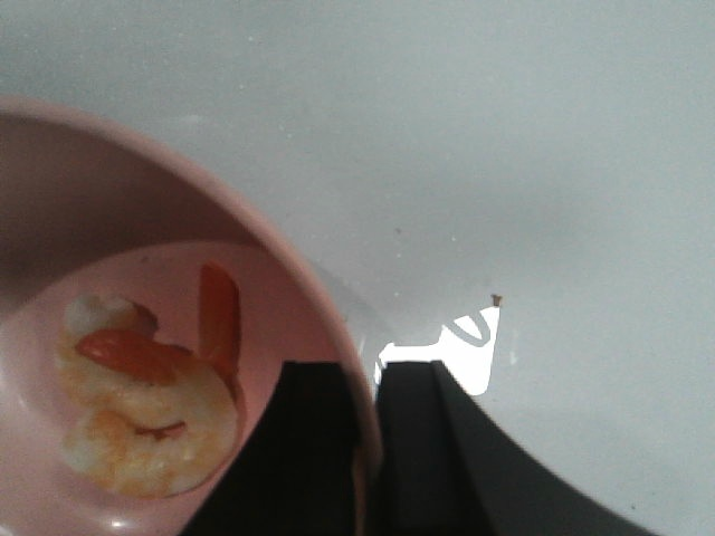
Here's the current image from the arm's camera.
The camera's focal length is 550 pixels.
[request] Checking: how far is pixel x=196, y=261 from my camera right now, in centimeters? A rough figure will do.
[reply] 15 cm
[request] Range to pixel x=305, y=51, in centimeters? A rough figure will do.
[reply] 14 cm
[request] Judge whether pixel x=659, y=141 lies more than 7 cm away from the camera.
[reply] yep
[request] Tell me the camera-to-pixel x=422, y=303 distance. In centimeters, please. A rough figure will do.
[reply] 15 cm
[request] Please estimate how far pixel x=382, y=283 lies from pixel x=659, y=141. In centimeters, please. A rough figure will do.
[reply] 8 cm
